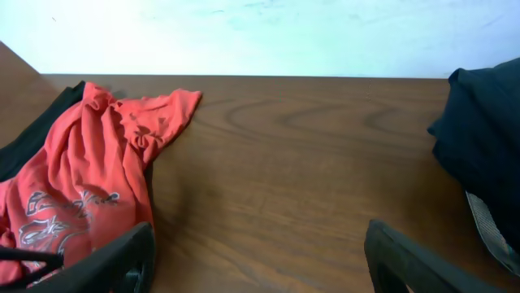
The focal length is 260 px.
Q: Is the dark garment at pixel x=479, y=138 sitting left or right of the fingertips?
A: right
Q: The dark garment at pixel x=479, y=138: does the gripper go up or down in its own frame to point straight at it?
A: down
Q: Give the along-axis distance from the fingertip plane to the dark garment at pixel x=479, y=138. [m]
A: 0.160 m
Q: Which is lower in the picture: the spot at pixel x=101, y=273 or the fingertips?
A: the spot at pixel x=101, y=273
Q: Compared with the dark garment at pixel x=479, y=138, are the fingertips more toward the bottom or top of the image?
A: bottom
